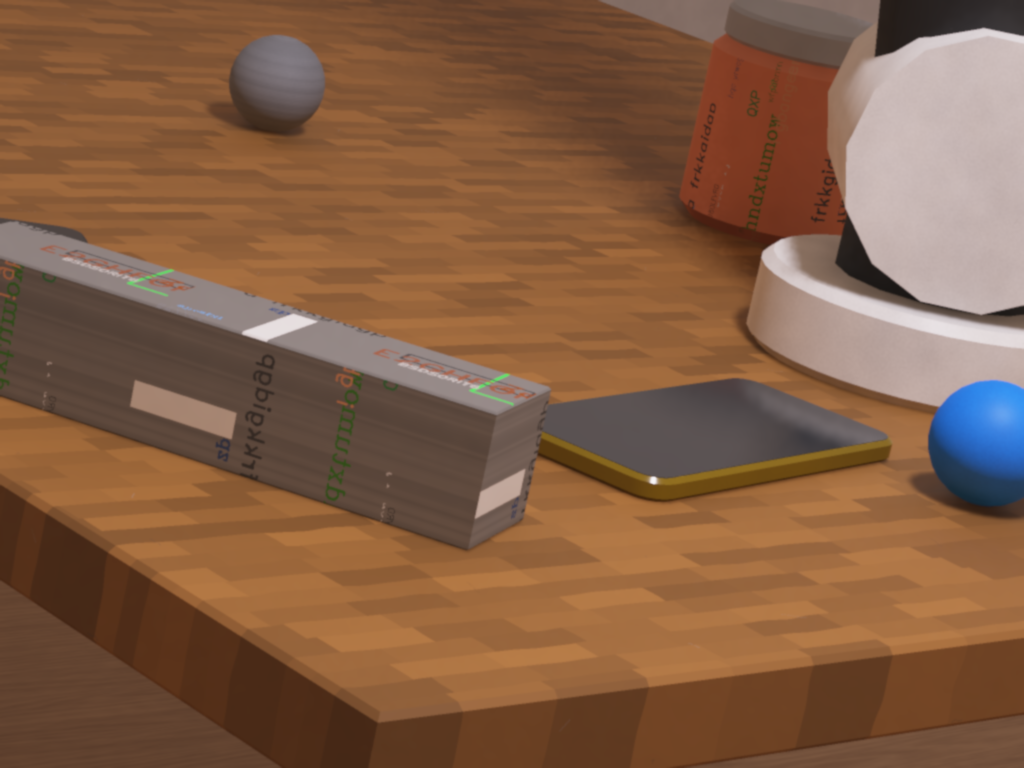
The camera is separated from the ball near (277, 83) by 1.51 meters.
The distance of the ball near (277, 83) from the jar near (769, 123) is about 0.22 meters.
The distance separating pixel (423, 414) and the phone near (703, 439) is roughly 0.17 meters.
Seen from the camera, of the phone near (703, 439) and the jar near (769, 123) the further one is the jar.
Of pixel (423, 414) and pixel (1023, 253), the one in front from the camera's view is pixel (423, 414).
